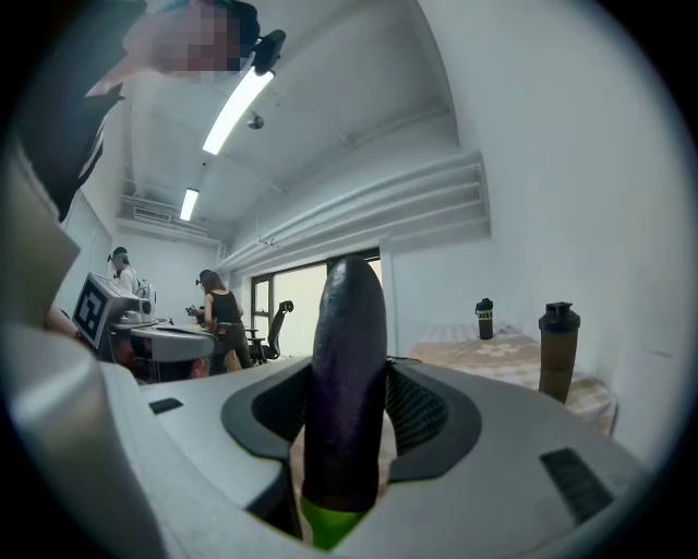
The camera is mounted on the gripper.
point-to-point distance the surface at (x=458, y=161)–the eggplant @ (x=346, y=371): 136 centimeters
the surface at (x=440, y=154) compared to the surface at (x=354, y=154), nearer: the surface at (x=440, y=154)
